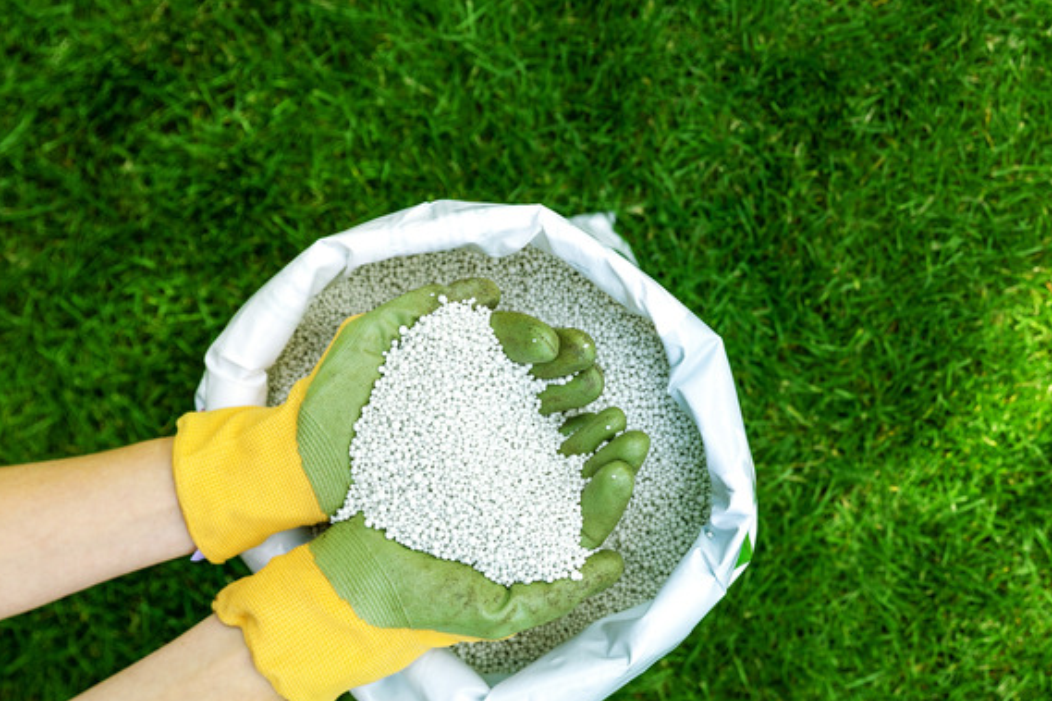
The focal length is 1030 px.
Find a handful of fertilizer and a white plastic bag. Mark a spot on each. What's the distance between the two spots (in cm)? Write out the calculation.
Handful of fertilizer: at (483, 452), depth ≈ 53.7 cm
White plastic bag: at (612, 640), depth ≈ 54.2 cm
Difference across the image ≈ 12.0 cm
Depth difference = 54.2 - 53.7 = 0.5 cm
Total distance = sqrt(difference across the image^2 + depth difference^2) = sqrt(12.0^2 + 0.5^2) = 12.0 cm
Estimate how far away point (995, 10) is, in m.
0.677
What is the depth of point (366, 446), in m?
0.525
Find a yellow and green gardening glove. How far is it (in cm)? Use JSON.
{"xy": [322, 413], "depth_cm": 52.3}
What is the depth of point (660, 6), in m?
0.665
